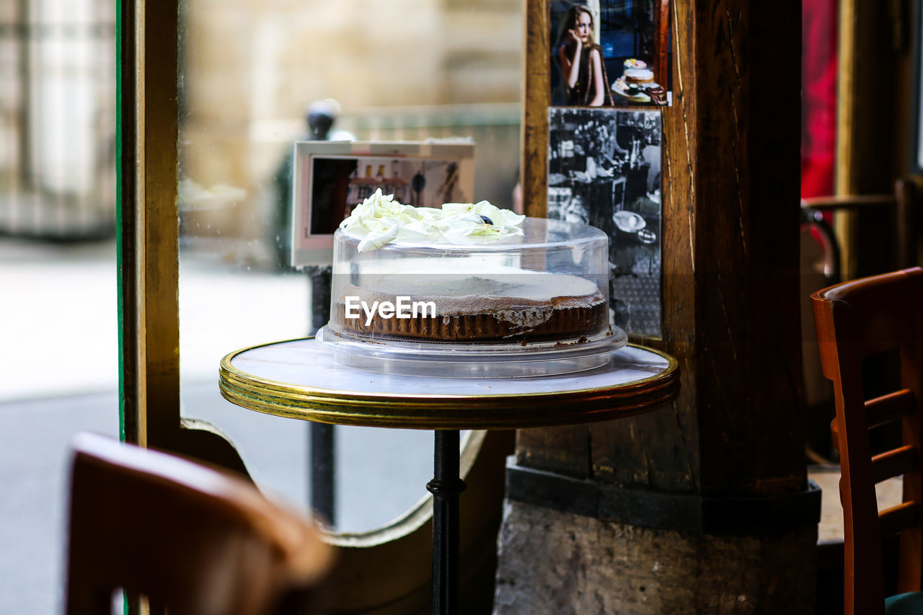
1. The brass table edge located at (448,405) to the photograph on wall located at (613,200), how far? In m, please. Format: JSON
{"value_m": 0.51}
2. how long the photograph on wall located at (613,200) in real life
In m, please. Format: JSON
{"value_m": 0.28}
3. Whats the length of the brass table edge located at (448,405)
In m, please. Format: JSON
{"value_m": 0.42}
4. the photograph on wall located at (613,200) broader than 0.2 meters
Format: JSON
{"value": false}
